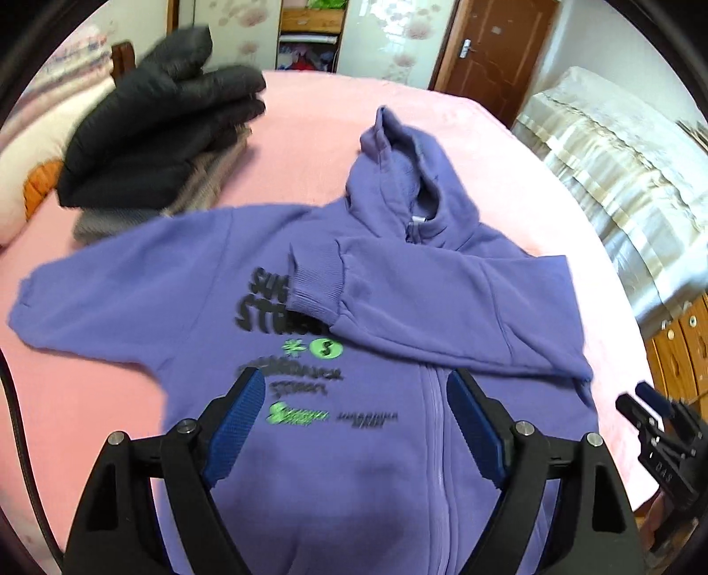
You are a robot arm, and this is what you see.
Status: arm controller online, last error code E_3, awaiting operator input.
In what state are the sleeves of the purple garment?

One sleeve is folded across the front, while the other is stretched out to the side.

Let me know the depth of point (121, 340). Report lengths in inches.

7.6 in

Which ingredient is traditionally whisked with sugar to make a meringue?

Egg whites

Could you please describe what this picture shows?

A purple hooded garment with printed lettering lies on a pink-covered surface, with a black gripper in the foreground and a stack of dark folded items to the left.

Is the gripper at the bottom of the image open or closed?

The gripper is open.

Length of the straight line joining the ribbed cuff at (317, 290) and the purple zip hoodie at (186, 282) (inches)?

5.4 in

Which is the more distant of point (407, 416) and the purple zip hoodie at (186, 282)?

The purple zip hoodie at (186, 282)

Quick one: depth of the pink bed at (318, 115) (inches)?

22.8 in

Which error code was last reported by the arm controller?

The last reported error code was E_3.

